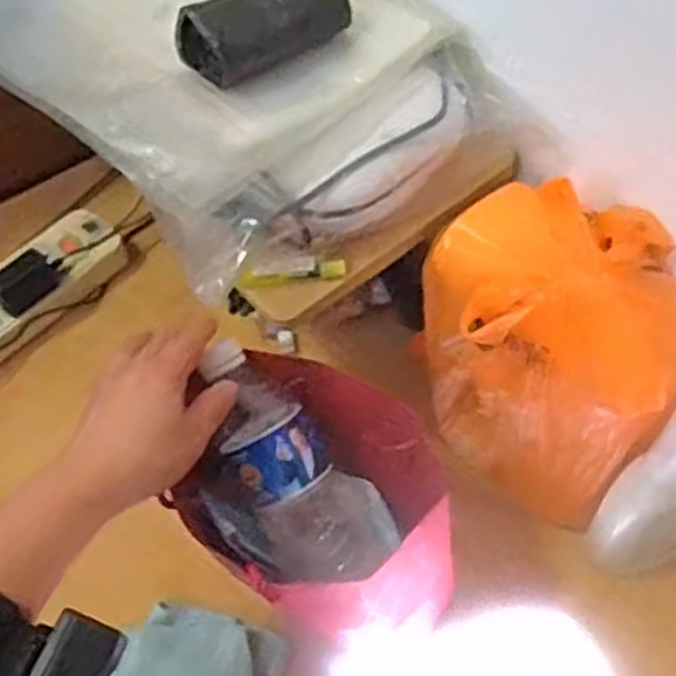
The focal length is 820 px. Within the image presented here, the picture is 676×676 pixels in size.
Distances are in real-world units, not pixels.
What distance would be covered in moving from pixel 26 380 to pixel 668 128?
606 millimetres

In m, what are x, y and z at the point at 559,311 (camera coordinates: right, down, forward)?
(0.141, -0.016, 0.524)

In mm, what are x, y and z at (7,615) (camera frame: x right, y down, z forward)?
(-152, 128, 376)

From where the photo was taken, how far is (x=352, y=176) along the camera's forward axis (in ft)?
1.794

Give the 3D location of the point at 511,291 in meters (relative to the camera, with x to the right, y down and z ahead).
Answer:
(0.113, -0.030, 0.540)

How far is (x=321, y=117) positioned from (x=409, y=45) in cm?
8.5

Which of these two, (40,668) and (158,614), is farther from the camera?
(158,614)

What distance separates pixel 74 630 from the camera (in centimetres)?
38.1

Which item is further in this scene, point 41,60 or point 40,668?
point 41,60

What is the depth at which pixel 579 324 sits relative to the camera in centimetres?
51.2

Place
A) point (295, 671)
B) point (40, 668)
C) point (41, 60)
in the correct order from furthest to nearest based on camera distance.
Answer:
1. point (41, 60)
2. point (295, 671)
3. point (40, 668)

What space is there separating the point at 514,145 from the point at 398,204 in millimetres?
109

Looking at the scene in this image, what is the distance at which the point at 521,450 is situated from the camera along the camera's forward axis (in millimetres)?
597

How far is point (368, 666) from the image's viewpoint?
1.824 ft

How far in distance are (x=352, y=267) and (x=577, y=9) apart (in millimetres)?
235

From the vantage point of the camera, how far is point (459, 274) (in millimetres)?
556

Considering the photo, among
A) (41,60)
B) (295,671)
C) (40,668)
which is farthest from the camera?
(41,60)

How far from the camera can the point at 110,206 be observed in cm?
83.2

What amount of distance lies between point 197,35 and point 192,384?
22.2cm

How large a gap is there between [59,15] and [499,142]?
13.87 inches

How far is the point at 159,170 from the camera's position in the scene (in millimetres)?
505

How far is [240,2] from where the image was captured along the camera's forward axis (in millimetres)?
535
